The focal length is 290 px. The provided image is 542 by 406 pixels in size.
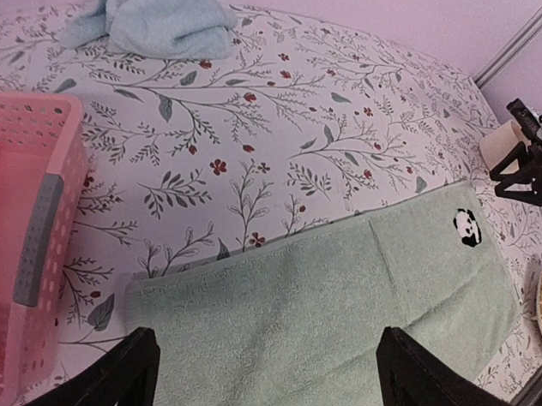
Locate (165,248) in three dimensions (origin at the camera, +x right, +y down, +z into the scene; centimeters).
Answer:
(-8.7, 3.8, 23.0)

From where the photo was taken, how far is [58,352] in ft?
0.54

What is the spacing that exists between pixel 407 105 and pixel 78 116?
45.7 cm

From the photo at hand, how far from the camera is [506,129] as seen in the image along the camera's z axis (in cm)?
40.1

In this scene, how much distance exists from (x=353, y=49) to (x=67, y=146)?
1.545 feet

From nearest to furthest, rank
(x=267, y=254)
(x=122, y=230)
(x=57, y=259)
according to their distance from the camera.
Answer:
(x=57, y=259), (x=122, y=230), (x=267, y=254)

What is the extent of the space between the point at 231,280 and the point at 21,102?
8.86 inches

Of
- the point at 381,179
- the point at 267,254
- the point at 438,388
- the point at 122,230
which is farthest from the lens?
the point at 381,179

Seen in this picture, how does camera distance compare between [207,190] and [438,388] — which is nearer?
[438,388]

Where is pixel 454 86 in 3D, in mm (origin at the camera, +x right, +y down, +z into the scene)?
(426, -266, 547)

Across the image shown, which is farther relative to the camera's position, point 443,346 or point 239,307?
point 443,346

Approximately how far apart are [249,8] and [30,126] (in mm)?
389

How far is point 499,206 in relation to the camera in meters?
0.41

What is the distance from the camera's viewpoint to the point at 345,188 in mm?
312

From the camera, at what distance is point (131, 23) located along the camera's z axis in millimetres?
252

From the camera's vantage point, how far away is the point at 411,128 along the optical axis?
1.322 feet

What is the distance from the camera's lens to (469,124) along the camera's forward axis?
0.49 m

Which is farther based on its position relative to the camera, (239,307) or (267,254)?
(267,254)

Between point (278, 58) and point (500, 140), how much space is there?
42.0 centimetres

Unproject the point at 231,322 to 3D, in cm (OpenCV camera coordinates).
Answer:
(-3.1, 9.6, 22.1)

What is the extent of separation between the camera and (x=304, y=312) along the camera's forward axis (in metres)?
0.24

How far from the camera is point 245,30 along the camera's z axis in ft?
1.26

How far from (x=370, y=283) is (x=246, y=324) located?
129 mm
